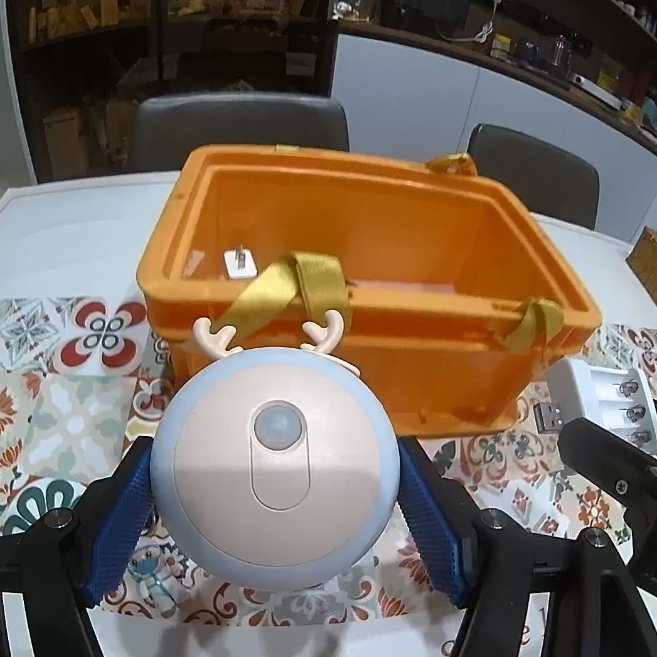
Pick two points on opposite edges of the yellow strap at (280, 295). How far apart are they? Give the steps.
Actual size ≈ 5.2 cm
Opposite edges: (234, 301), (346, 287)
Size in pixels = √((346 − 234)² + (301 − 287)²) = 113 px
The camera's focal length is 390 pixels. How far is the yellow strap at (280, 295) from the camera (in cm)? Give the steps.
Depth = focal length × actual size / size in pixels = 390 × 5.2 / 113 = 17.9 cm
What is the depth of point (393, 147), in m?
0.899
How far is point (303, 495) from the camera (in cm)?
9.1
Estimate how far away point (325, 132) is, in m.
0.587
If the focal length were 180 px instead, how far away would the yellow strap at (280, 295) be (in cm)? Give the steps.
Depth = focal length × actual size / size in pixels = 180 × 5.2 / 113 = 8.3 cm
